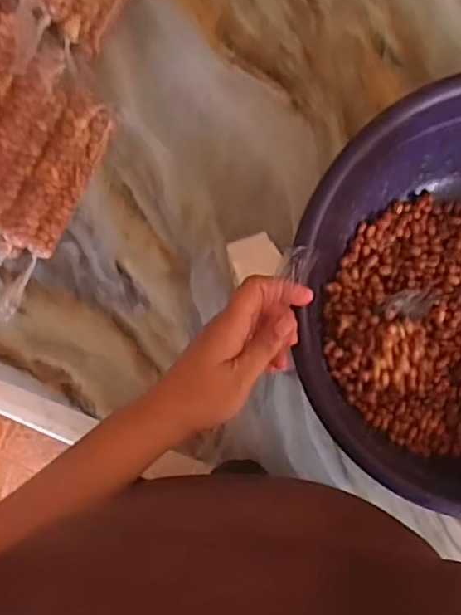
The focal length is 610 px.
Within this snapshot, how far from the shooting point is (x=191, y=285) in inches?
23.66

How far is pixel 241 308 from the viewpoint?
1.420ft

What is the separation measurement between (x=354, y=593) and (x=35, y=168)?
0.472 metres

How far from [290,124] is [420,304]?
0.699 feet

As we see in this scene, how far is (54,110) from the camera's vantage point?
1.952 feet

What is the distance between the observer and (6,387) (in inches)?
23.61

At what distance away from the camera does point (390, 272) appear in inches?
22.27

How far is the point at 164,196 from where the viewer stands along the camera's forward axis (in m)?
0.617

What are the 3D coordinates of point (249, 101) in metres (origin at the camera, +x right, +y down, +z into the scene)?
(0.020, -0.173, 0.624)

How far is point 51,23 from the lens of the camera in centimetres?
59.1

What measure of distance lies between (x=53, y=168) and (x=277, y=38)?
0.233m

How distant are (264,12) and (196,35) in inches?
2.54

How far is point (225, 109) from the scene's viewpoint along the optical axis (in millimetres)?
625

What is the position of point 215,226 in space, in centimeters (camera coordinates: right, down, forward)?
(-1.2, -6.5, 60.8)

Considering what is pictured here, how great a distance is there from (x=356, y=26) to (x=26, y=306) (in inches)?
15.37

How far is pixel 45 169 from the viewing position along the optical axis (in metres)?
0.585

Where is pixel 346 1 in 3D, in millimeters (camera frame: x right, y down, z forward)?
(107, -256, 627)
